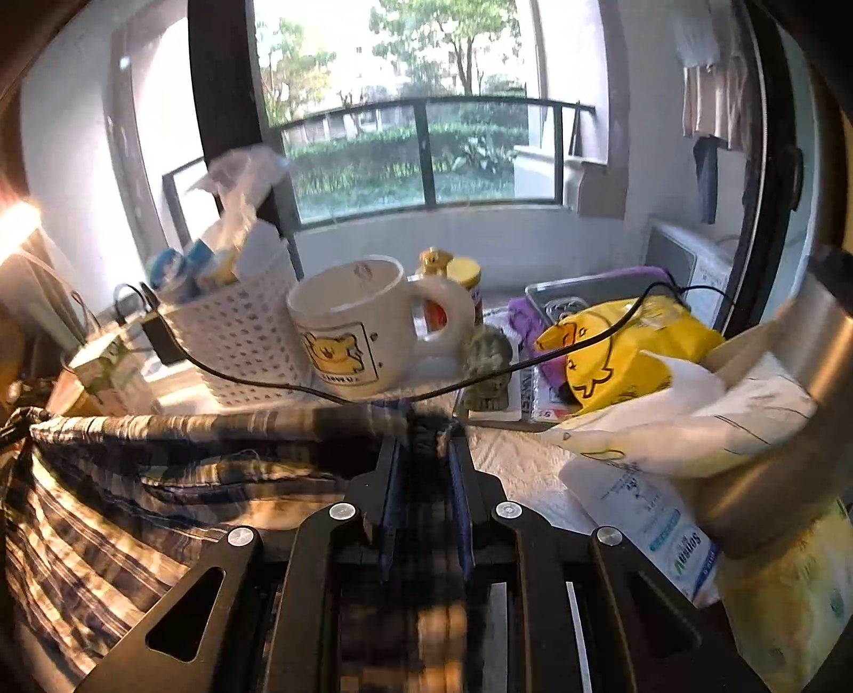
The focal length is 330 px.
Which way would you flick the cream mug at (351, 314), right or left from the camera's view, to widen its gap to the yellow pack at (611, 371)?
left
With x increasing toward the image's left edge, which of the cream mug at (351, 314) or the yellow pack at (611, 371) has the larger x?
the cream mug
